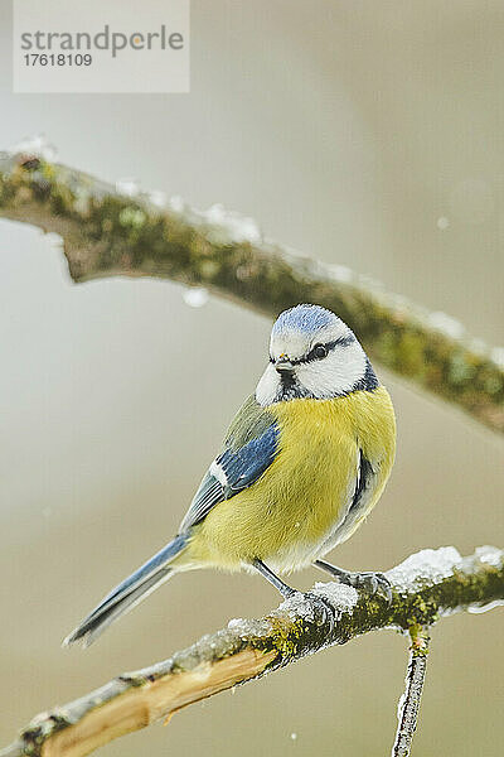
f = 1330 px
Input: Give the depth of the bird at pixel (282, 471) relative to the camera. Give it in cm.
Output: The bird at pixel (282, 471) sits about 35.3 centimeters away.
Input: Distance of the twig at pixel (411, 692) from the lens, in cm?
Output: It's about 33.6 centimeters away.
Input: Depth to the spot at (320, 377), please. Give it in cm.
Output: 34.3 centimeters, roughly.
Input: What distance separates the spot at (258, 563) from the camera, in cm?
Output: Its depth is about 36.5 centimeters.
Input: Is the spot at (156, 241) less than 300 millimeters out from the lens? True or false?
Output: False.
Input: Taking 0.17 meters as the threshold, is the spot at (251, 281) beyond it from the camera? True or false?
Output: True.
